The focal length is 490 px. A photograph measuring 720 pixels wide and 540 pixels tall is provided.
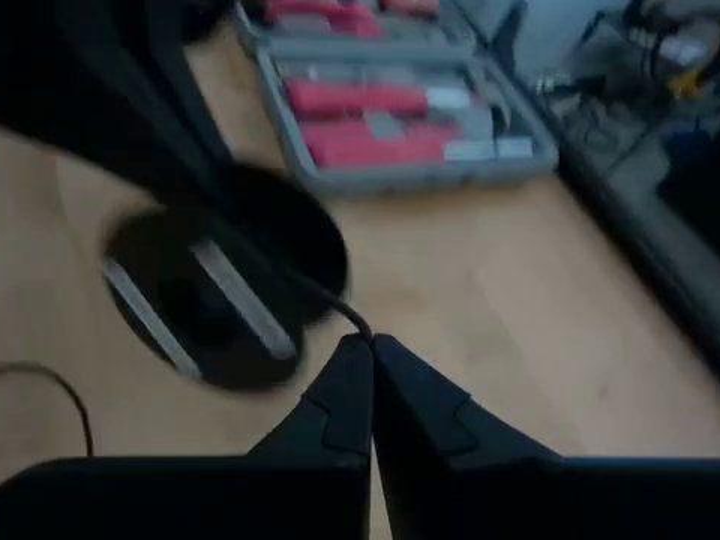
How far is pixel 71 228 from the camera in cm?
23.6

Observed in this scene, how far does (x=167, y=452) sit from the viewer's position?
0.198 m

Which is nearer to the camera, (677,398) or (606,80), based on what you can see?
(677,398)

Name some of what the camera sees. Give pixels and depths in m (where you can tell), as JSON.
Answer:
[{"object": "puck", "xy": [227, 285], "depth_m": 0.126}, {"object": "thin cord", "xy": [353, 318]}]

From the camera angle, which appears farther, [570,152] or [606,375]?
[570,152]

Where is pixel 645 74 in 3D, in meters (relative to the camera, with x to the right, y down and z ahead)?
(1.275, -0.878, 2.272)

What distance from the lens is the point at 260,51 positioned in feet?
1.049

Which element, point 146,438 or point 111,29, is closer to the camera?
point 111,29

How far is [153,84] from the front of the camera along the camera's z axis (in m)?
0.134

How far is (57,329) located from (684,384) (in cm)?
35.8

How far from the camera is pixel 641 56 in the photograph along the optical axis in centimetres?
231.2

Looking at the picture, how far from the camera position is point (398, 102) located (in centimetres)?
34.5

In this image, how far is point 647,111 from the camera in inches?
85.42

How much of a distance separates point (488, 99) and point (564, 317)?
0.579 ft

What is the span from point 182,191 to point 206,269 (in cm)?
3.0

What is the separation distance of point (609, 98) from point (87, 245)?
240.6 cm

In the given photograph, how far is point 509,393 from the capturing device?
0.271 m

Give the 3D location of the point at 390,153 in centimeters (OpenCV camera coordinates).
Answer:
(1.8, -7.2, 30.6)
